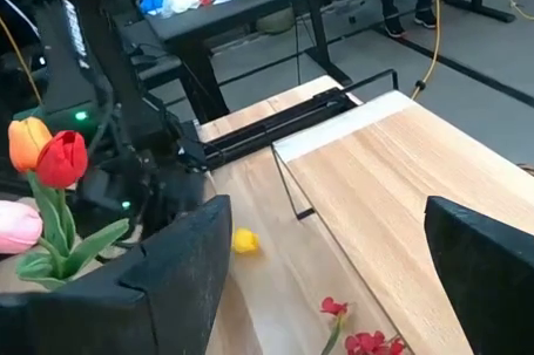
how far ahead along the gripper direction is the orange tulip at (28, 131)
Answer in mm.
Approximately 189 mm

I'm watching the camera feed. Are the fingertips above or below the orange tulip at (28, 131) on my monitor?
Below

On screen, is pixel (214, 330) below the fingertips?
Yes

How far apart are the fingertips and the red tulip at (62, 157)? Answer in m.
Approximately 0.245 m

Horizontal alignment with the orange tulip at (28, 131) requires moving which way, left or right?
Left

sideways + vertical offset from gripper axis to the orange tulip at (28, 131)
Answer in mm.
Left by 227 mm, down by 40 mm

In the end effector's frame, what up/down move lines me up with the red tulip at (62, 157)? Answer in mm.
Down by 49 mm

